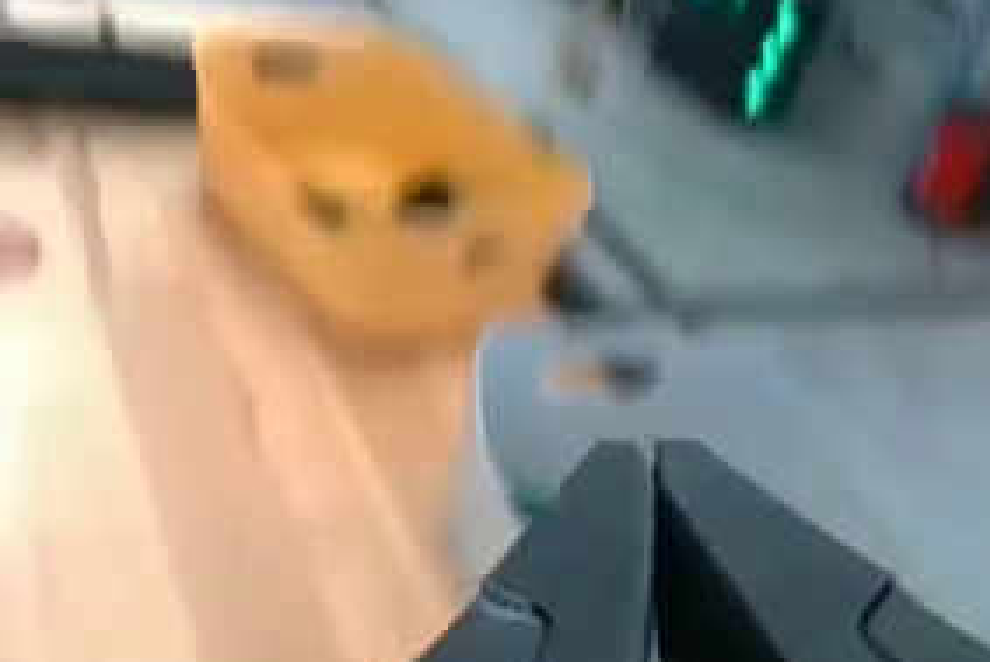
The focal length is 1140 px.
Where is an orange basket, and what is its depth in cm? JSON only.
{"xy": [379, 180], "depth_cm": 68.7}
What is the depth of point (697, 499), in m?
0.090
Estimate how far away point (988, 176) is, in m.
3.253
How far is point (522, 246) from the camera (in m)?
0.548
